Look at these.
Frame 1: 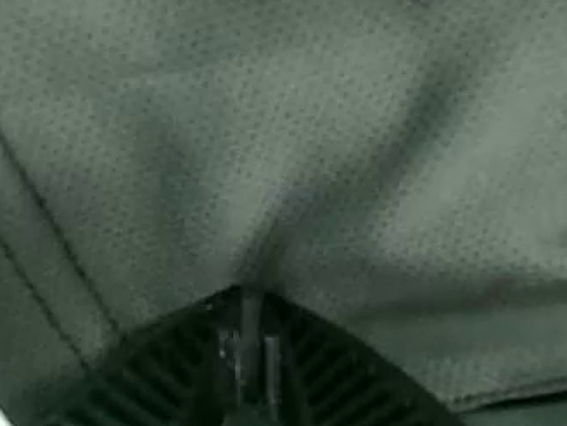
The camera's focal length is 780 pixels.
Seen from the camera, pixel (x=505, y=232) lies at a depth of 0.115 meters.
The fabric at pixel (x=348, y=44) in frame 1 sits 0.103 meters from the camera.
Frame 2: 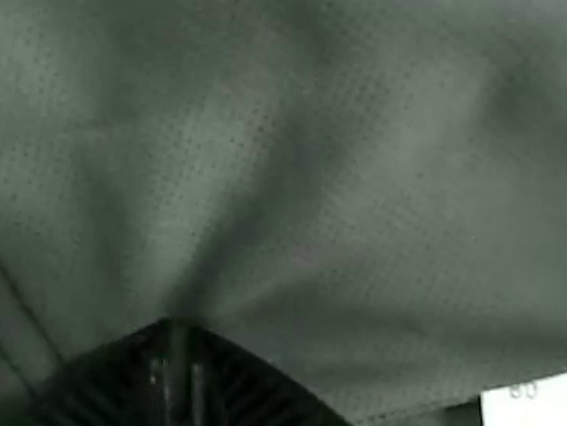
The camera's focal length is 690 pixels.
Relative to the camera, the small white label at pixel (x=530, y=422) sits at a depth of 0.140 meters.
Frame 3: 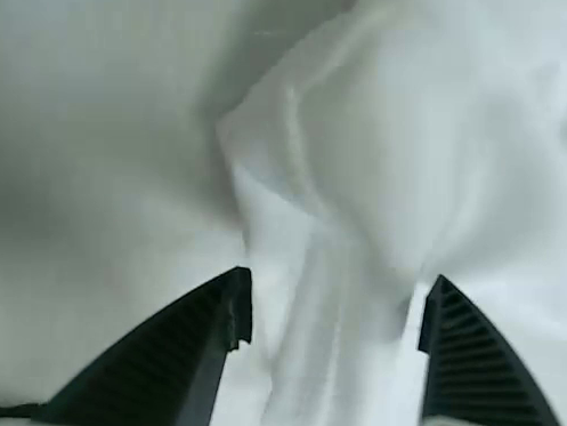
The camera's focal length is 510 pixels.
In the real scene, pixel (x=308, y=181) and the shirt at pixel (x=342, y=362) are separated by 0.053 meters, point to point.
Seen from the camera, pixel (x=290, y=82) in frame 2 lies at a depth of 0.112 meters.
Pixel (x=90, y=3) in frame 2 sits 0.105 meters from the camera.
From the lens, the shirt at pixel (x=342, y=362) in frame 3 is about 0.144 meters away.
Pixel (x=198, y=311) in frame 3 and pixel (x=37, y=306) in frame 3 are 0.059 meters apart.
